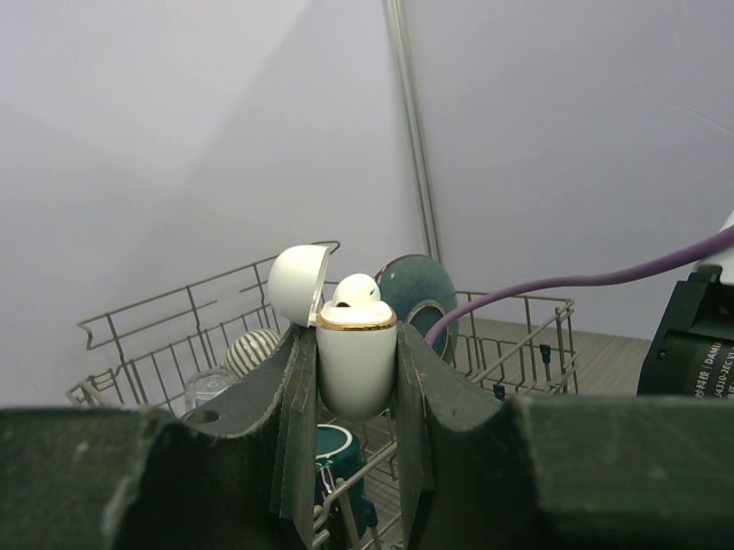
Where along the depth axis is the gold-rimmed case at (357, 371), counting from the camera in mm? Roughly is fine. Write numbers in words. Answer: One hundred eighteen millimetres
How far does the spot at (588, 322) lie from the point of view of this shot in mm? Roughly is fine. Write numbers in words. Answer: Eight hundred twenty-eight millimetres
distance from camera to the spot at (516, 57) in mm? Roughly is fine. Write numbers in words. Answer: Eight hundred fifteen millimetres
Could you estimate how far the spot at (475, 178) is from the camera in mm? Roughly is fine. Write numbers in words. Answer: Nine hundred forty-three millimetres
how far away is the spot at (54, 261) from the camera in this shot
(in mm) Roughly is fine. Write numbers in words. Answer: Five hundred ninety-nine millimetres
